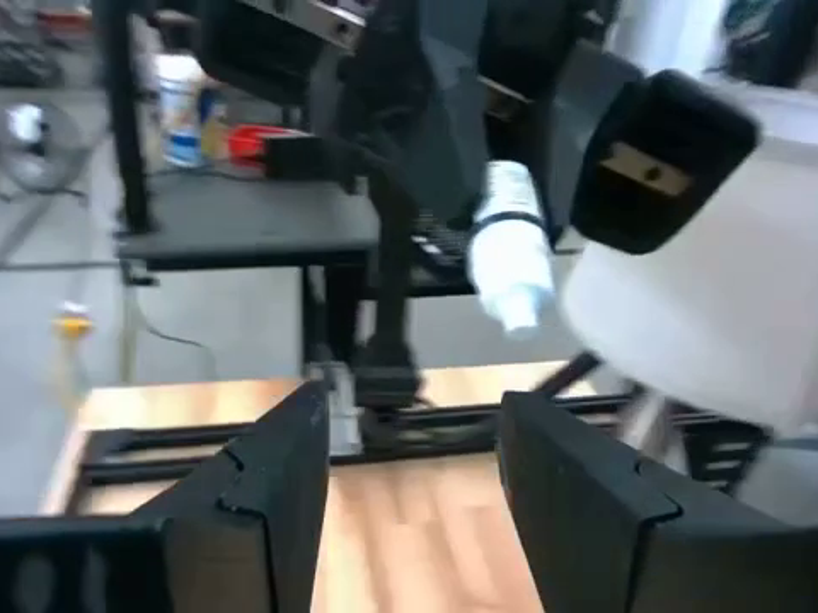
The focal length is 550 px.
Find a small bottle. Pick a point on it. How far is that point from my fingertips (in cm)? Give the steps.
Where the fingertips would meet: pixel (420, 408), depth ~ 11.0 cm
Small bottle: pixel (510, 252), depth ~ 11.4 cm
Ahead = object depth - fingertip depth = 11.4 - 11.0 = 0.4 cm
Right of the fingertips ~ 1.9 cm
Down from the fingertips ~ -3.1 cm
Straight-line distance = sqrt(ahead**2 + right**2 + down**2) = sqrt(0.4**2 + 1.9**2 + (-3.1)**2) = 3.7 cm
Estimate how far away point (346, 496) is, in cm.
67.9
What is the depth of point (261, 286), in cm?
261.3
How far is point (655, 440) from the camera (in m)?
0.596
